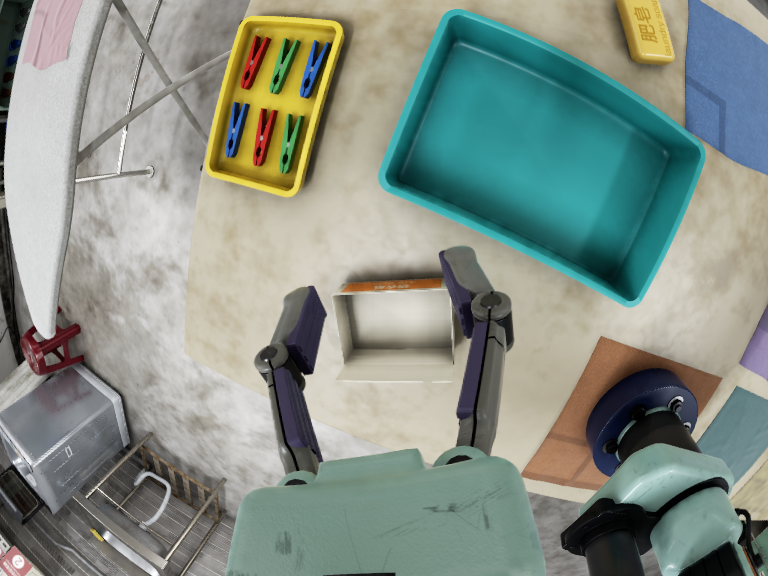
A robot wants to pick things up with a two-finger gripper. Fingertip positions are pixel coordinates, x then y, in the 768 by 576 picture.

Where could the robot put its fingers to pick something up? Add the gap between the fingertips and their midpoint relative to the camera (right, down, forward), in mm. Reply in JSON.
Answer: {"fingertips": [[386, 385], [398, 345]], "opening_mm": 57, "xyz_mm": [10, 90, 399]}

